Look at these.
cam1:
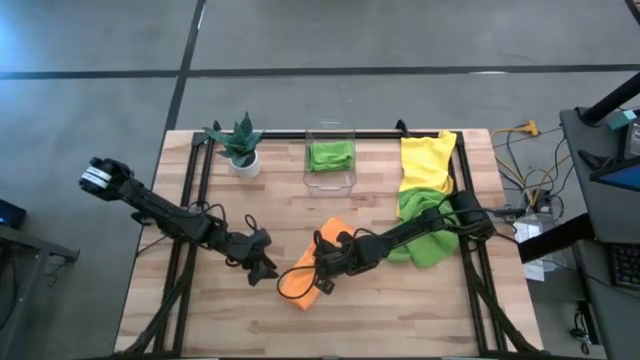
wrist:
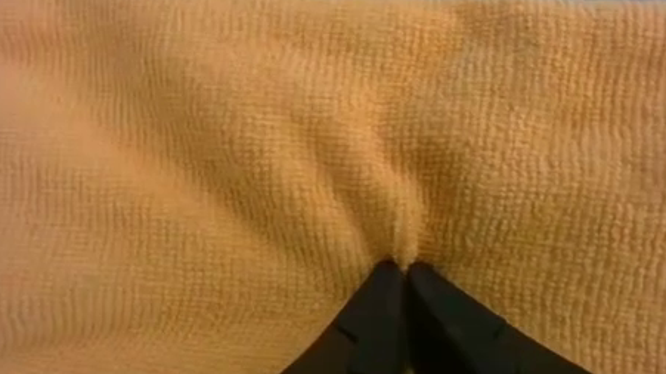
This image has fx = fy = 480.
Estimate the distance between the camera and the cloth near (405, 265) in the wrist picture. around 102 mm
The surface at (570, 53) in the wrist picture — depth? around 100 mm
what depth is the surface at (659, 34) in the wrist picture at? around 97 mm
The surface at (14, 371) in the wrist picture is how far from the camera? around 115 mm
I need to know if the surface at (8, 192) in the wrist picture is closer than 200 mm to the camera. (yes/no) yes
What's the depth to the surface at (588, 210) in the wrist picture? around 95 mm
